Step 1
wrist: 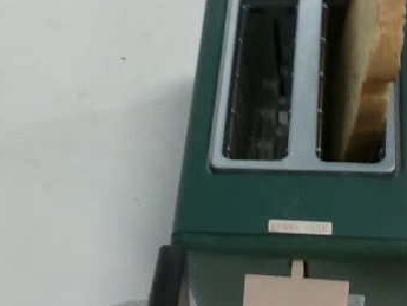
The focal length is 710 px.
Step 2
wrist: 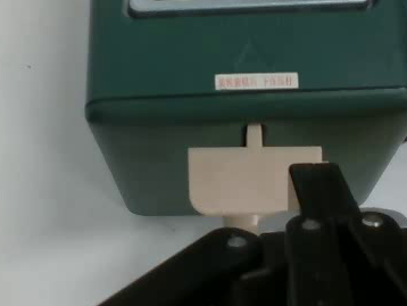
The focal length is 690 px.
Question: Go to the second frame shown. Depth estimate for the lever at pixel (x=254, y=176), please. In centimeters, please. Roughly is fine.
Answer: Along the camera's viewing axis, the lever at pixel (x=254, y=176) is 25 centimeters out.

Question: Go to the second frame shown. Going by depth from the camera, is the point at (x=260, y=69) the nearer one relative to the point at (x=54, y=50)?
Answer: Yep

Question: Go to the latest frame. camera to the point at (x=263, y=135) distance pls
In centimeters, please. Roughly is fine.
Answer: The camera is separated from the point at (x=263, y=135) by 27 centimeters.

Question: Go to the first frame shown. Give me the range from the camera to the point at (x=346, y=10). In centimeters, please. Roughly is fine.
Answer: Looking through the camera, the point at (x=346, y=10) is about 43 centimeters away.

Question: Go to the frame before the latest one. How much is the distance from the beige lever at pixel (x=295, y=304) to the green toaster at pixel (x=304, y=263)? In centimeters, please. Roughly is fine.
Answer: The beige lever at pixel (x=295, y=304) and the green toaster at pixel (x=304, y=263) sit about 2 centimeters from each other.

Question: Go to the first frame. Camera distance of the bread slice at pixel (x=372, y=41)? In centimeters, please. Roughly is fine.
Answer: From the lens, the bread slice at pixel (x=372, y=41) is about 34 centimeters away.

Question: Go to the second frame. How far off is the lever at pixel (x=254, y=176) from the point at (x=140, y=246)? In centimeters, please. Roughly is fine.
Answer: In the real scene, the point at (x=140, y=246) and the lever at pixel (x=254, y=176) are separated by 16 centimeters, point to point.

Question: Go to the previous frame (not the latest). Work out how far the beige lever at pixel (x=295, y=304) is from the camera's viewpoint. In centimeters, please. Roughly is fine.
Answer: The range from the camera to the beige lever at pixel (x=295, y=304) is 33 centimeters.

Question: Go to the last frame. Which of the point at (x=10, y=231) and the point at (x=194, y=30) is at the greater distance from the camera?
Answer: Comparing how far the point at (x=10, y=231) and the point at (x=194, y=30) are from the camera, the farther is the point at (x=10, y=231).

